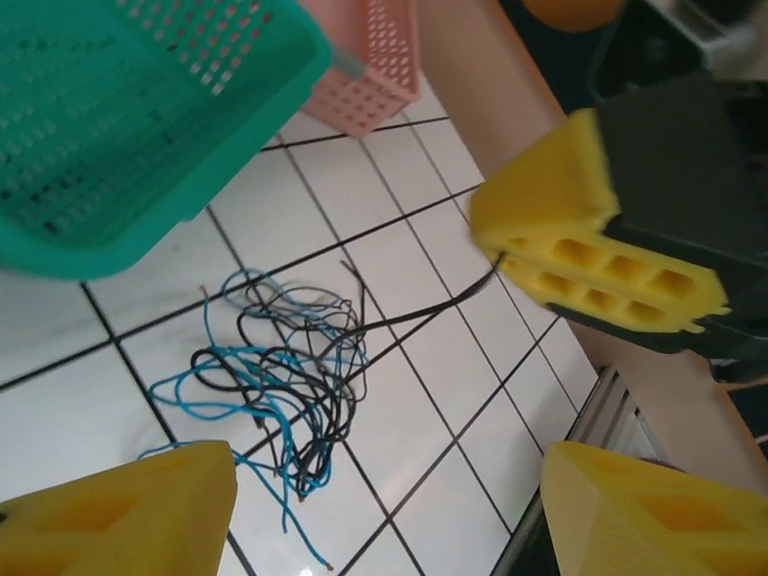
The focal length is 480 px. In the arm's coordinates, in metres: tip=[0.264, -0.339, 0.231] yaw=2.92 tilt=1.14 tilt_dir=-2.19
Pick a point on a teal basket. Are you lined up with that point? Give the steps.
Teal basket: pixel (137, 102)
Where the gripper would land if it went straight down: (109, 525)
Offset right in the image ~ -0.057 m (measured parallel to the ground, though from here the point appears right of the landing spot)
Offset up in the image ~ 0.268 m
Image right, in the arm's axes = (cos(yaw), sin(yaw)) = (cos(2.92), sin(2.92)) = (-0.976, 0.220)
Image up, in the arm's axes = (-sin(yaw), cos(yaw)) = (-0.220, -0.976)
Move = offset right * image right + offset up * image up = -0.057 * (-0.976, 0.220) + 0.268 * (-0.220, -0.976) = (-0.003, -0.274) m
Goal = tip + move = (0.264, -0.339) + (-0.003, -0.274) = (0.261, -0.613) m
Length of the move = sqrt((-0.003)**2 + (-0.274)**2) = 0.274 m
Lined up (within 0.02 m)? 0.274 >= 0.02, so no
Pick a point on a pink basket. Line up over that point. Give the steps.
Pink basket: pixel (369, 84)
Where the gripper would land if it went straight down: (109, 525)
Offset right in the image ~ 0.095 m
Offset up in the image ~ 0.345 m
Image right, in the arm's axes = (cos(yaw), sin(yaw)) = (cos(2.92), sin(2.92)) = (-0.976, 0.220)
Image up, in the arm's axes = (-sin(yaw), cos(yaw)) = (-0.220, -0.976)
Move = offset right * image right + offset up * image up = 0.095 * (-0.976, 0.220) + 0.345 * (-0.220, -0.976) = (-0.169, -0.316) m
Goal = tip + move = (0.264, -0.339) + (-0.169, -0.316) = (0.095, -0.655) m
Length of the move = sqrt((-0.169)**2 + (-0.316)**2) = 0.358 m
Already lined up (within 0.02 m)? 0.358 >= 0.02, so no
